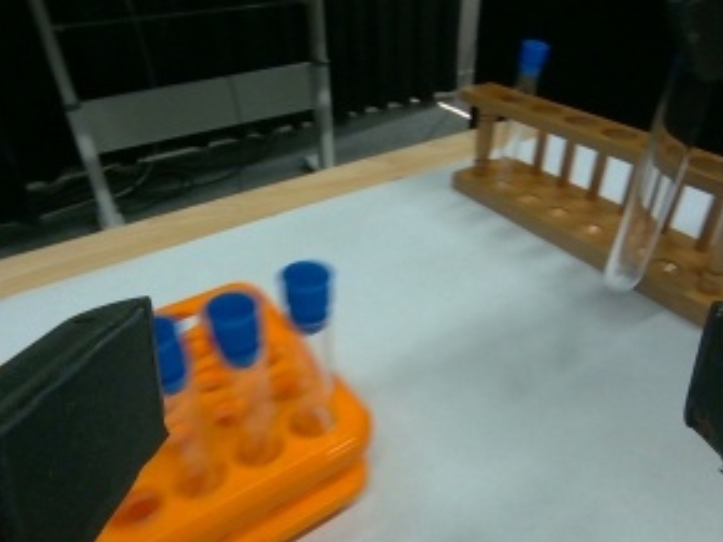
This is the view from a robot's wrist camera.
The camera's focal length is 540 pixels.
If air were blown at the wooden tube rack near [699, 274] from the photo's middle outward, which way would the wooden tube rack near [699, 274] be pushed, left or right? right
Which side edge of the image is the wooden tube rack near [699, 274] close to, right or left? right
